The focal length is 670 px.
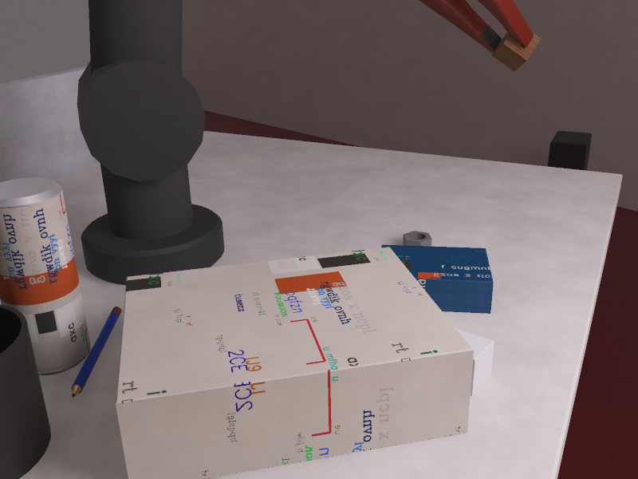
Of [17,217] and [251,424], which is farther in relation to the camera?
[17,217]

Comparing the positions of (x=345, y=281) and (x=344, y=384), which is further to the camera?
(x=345, y=281)

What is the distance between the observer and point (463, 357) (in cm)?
38.8

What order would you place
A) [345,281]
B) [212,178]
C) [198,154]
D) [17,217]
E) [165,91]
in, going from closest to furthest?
[17,217], [345,281], [165,91], [212,178], [198,154]

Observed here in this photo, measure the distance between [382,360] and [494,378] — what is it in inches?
4.92

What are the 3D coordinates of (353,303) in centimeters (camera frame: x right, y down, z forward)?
(2.3, 4.2, 44.1)

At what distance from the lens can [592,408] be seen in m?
1.729

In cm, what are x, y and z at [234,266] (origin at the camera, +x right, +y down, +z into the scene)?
(-6.3, 2.0, 49.8)

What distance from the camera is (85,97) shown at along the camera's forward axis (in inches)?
21.16

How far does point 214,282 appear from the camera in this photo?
0.475m

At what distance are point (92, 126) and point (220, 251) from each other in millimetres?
172

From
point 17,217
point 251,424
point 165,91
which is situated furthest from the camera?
point 165,91

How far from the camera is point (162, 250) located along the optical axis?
59.7cm

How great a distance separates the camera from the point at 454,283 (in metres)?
0.540

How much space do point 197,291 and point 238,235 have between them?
0.253 meters

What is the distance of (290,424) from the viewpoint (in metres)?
0.379

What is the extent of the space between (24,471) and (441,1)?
583 mm

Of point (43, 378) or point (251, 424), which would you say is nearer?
point (251, 424)

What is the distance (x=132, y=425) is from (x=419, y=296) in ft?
0.657

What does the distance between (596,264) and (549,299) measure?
94mm

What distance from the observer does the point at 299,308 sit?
43.6 cm

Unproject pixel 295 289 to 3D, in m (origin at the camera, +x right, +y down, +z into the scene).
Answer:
(-0.016, 0.034, 0.462)

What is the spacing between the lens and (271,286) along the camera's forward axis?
0.467 m
